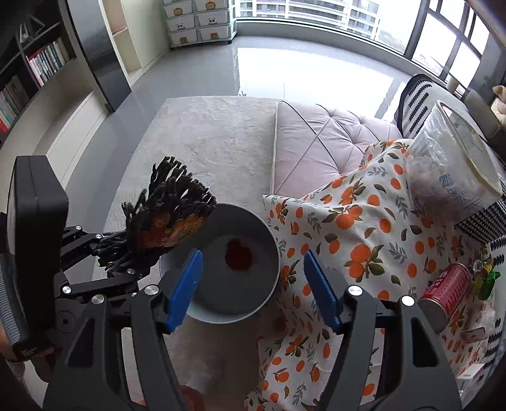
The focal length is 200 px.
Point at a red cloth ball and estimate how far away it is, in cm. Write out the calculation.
Pixel: (239, 254)
Edges: (225, 252), (252, 258)
Size in the image = √((252 − 225)² + (258 − 252)²) = 28 px
Real size ≈ 8.1 cm
Distance = focal length × real size / size in the image = 200 × 8.1 / 28 = 57.9 cm
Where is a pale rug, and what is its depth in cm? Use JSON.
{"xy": [206, 136], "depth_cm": 82.5}
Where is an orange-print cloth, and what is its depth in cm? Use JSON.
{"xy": [364, 228], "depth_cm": 22.3}
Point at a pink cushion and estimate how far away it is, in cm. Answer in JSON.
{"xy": [319, 142], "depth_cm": 66.4}
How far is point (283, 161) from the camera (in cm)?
62.9
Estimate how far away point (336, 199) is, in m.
0.323
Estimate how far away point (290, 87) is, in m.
1.069
